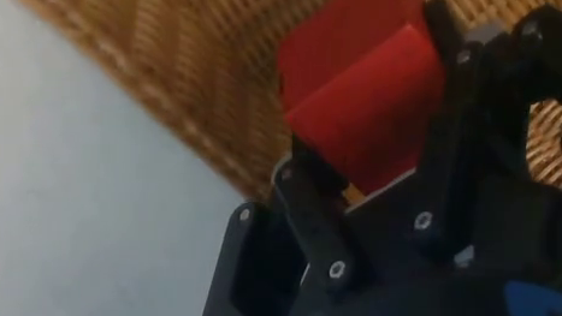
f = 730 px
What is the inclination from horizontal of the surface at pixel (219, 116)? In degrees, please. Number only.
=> 69
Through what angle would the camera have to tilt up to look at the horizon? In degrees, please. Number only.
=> 52
